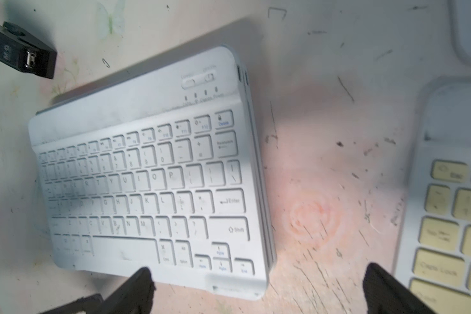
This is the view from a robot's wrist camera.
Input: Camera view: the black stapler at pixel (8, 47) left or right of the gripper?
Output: left
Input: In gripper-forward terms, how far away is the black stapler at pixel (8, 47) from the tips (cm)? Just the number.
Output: 17.0
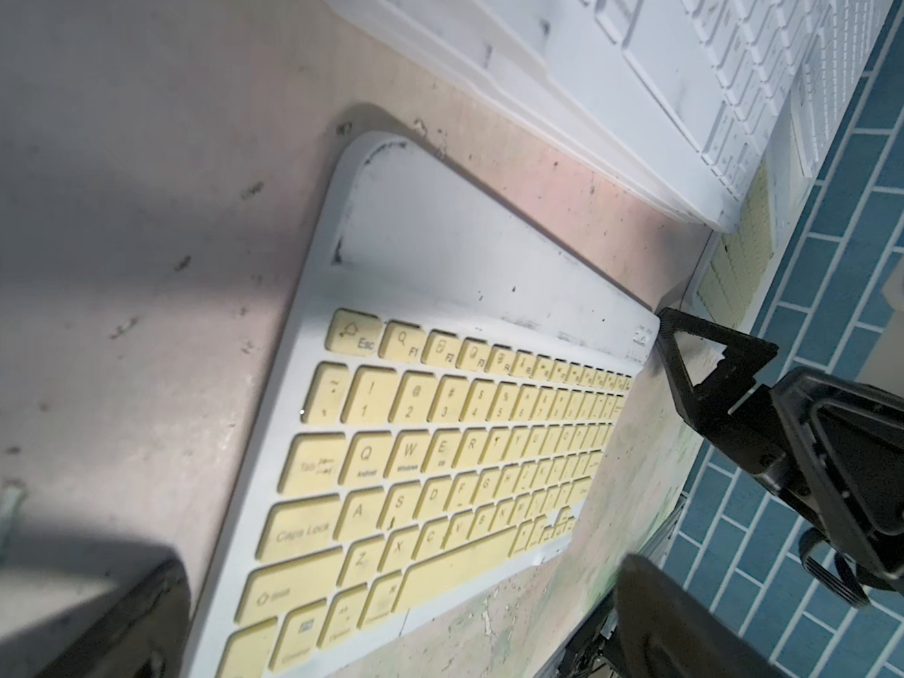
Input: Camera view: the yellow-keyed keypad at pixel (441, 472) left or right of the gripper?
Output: right
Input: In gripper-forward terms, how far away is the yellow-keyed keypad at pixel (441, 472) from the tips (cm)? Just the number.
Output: 4.4
